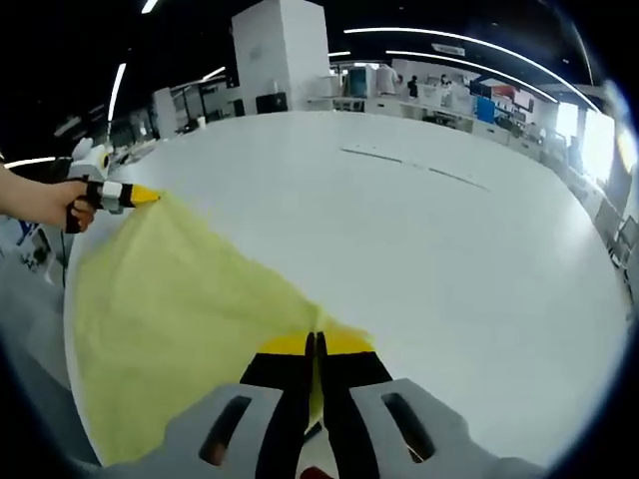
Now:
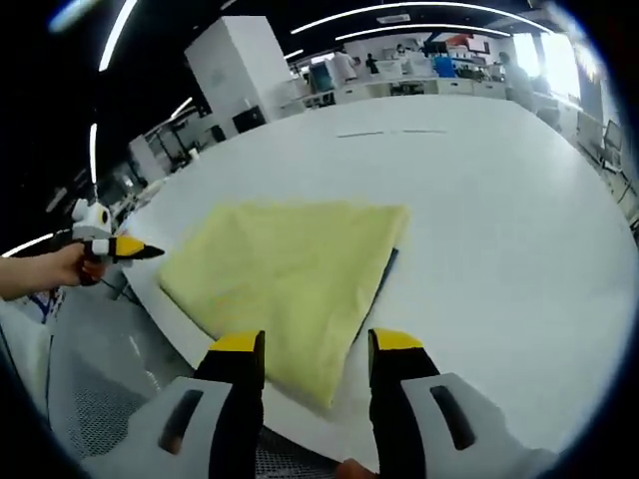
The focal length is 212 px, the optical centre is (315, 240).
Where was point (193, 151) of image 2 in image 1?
[202, 119]
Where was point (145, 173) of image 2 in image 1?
[160, 126]
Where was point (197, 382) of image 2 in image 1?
on the gripper
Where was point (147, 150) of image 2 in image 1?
[170, 104]
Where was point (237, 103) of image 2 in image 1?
[265, 84]
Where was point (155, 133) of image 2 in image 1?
[182, 90]
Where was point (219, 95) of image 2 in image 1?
[251, 71]
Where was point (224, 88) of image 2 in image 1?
[258, 65]
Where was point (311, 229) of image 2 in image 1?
[212, 308]
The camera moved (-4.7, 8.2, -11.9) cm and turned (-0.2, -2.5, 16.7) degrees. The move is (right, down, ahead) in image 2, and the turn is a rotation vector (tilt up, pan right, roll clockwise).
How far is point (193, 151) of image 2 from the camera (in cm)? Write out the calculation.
Same point in image 1: (202, 119)
Lens distortion: too large to triangulate
Depth ≈ 142.7 cm
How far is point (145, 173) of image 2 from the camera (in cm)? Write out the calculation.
Same point in image 1: (160, 126)
Lens distortion: too large to triangulate
Depth ≈ 486.8 cm
